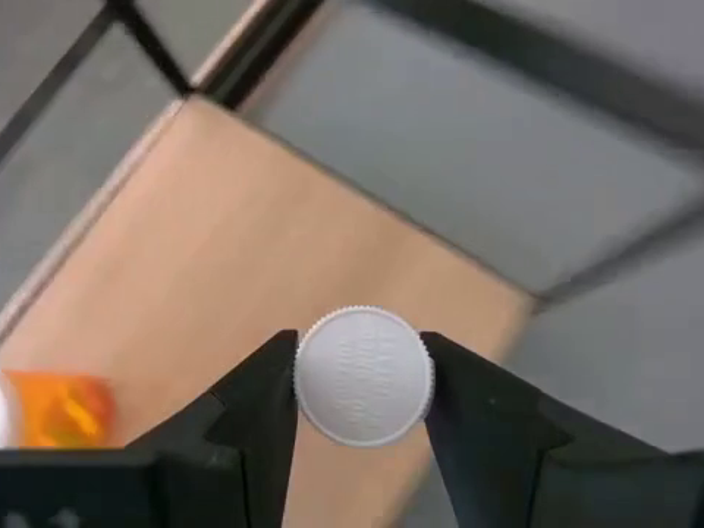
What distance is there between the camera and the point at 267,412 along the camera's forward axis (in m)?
0.07

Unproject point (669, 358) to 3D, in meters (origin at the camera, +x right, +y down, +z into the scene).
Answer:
(0.150, 0.045, 0.235)

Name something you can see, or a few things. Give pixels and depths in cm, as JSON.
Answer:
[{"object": "orange bottle", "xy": [49, 408], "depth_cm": 17.2}, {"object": "white-capped pink bottle", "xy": [363, 373], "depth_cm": 8.7}]

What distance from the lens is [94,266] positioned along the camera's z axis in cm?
22.3

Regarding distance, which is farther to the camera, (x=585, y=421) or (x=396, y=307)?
(x=396, y=307)

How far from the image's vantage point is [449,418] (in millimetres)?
87

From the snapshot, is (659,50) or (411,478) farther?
(659,50)

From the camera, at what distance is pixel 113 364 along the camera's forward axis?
21.3 cm

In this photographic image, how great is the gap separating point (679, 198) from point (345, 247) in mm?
174

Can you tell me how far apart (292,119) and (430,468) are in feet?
0.68

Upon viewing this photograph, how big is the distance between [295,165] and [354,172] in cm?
5.7

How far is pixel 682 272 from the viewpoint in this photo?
244mm

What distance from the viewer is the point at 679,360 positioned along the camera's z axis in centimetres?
23.5

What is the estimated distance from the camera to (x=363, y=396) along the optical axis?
0.09 m

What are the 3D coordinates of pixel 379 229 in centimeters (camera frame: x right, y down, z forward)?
(1.2, -1.6, 22.0)

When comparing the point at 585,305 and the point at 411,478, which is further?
the point at 585,305

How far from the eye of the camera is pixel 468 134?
273 millimetres

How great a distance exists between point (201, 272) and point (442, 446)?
157mm
